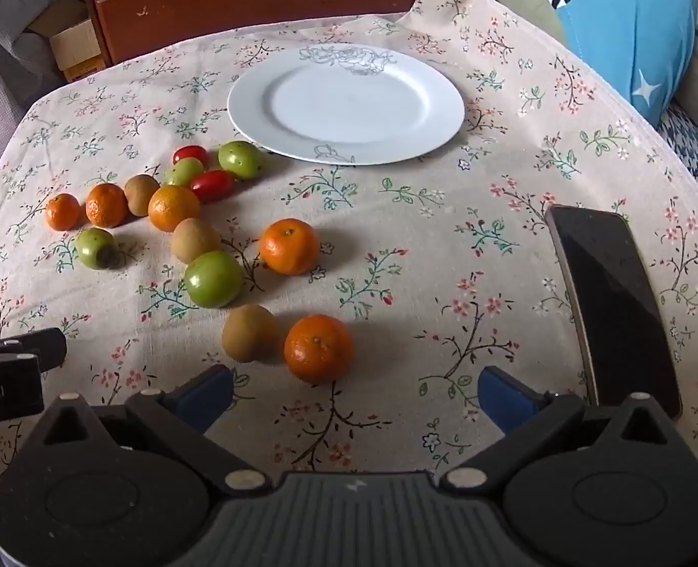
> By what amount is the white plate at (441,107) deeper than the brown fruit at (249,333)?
0.123 metres
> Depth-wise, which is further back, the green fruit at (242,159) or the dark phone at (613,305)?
the green fruit
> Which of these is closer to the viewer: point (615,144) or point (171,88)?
point (615,144)
